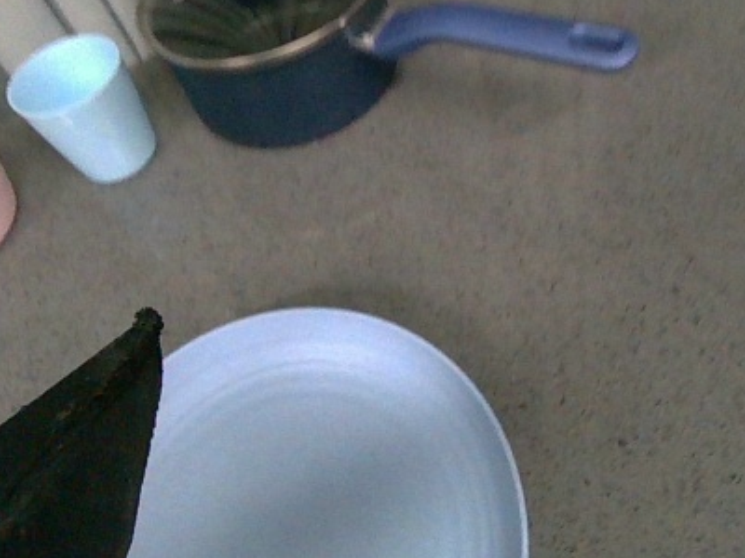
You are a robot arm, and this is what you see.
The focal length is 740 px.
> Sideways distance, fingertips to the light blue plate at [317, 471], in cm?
5 cm to the left.
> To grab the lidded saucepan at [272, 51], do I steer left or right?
Left.
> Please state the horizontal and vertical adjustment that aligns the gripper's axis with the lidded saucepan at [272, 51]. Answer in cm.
9 cm to the left, 9 cm down.
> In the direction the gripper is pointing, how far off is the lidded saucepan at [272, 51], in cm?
35 cm.
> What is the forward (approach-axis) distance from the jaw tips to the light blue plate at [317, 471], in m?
0.17 m.
